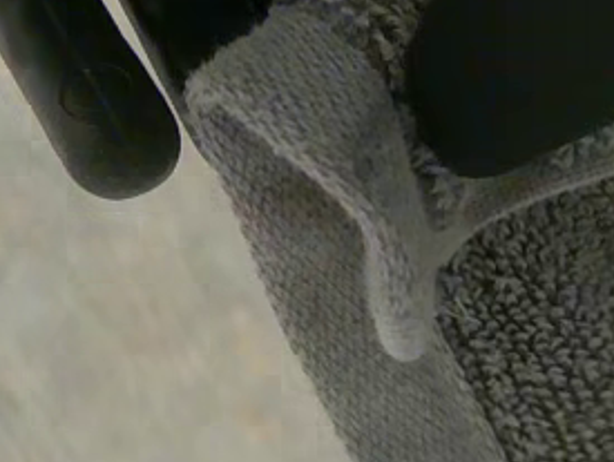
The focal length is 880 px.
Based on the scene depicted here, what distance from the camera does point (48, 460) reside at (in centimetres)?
69.8

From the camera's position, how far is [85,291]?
695mm

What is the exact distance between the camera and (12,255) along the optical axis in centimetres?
68.6

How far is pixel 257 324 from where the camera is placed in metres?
0.716

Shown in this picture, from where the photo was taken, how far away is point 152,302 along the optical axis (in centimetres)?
70.3

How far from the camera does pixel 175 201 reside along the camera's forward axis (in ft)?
2.301

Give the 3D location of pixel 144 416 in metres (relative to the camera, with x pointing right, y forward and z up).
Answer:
(-0.127, 0.707, -0.145)

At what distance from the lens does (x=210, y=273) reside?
0.708 metres

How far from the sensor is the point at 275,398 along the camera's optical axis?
0.721 m

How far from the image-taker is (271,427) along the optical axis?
2.369 feet
